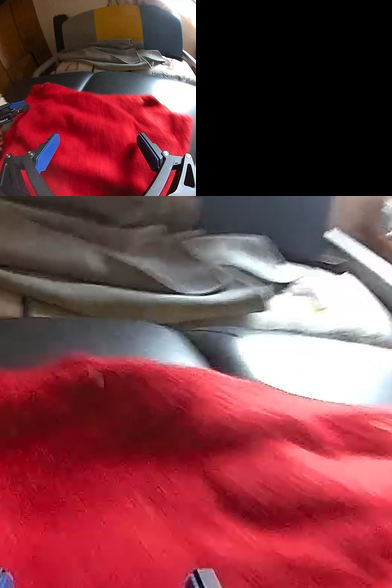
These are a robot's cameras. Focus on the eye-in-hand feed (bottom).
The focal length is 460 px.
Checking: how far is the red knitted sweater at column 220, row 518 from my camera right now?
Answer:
17.4 centimeters
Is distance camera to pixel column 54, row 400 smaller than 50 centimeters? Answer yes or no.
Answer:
yes
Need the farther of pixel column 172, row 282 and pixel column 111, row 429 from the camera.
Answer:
pixel column 172, row 282
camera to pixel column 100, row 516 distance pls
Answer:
16.3 centimeters
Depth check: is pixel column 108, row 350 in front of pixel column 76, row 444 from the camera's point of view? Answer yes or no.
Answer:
no
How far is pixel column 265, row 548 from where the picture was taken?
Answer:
16.6 centimeters
